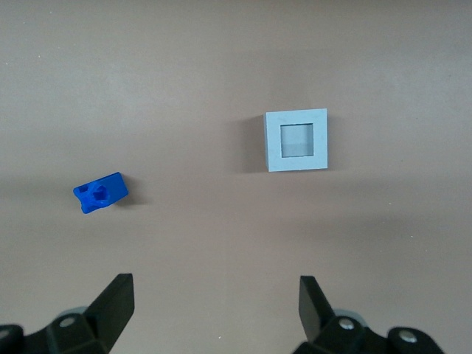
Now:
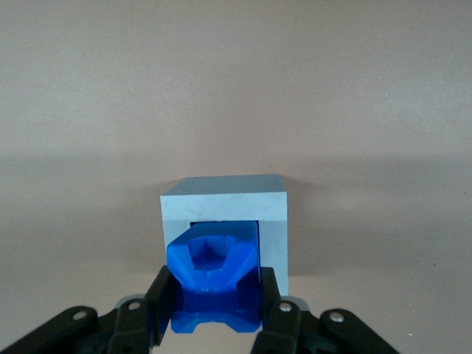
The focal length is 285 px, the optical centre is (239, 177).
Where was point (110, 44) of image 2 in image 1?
[222, 41]
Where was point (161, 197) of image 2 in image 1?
[266, 113]
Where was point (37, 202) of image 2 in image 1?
[176, 132]
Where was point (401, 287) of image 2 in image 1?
[384, 175]
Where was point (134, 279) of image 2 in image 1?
[231, 177]
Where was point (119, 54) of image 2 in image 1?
[227, 46]
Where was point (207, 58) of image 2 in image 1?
[275, 47]
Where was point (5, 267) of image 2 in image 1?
[154, 173]
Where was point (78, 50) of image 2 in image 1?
[204, 44]
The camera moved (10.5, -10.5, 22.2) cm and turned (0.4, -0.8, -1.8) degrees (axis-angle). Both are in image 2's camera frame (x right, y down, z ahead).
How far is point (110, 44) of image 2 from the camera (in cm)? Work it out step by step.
In image 1: (222, 41)
Lens distortion: small
With the camera's turn undone = (222, 41) rotated by (-0.4, 0.8, 1.8) degrees = (230, 43)
Parallax in x = 230 - 110 = 120 px
Pixels from centre = 230 - 239 = -9 px
Depth = (focal length × move right - pixels from centre × move ahead) / parallax = (285 × 10.5 - (-9) × 22.2) / 120 = (2992.5 - (-199.8)) / 120 = 3192.3 / 120 = 26.6 cm
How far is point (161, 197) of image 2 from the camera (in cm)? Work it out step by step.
In image 1: (266, 113)
Lens distortion: small
With the camera's turn undone = (266, 113) rotated by (-0.4, 0.8, 1.8) degrees = (272, 116)
Parallax in x = 272 - 161 = 111 px
Pixels from centre = 272 - 239 = 33 px
Depth = (focal length × move right - pixels from centre × move ahead) / parallax = (285 × 10.5 - 33 × 22.2) / 111 = (2992.5 - 732.6) / 111 = 2259.9 / 111 = 20.4 cm
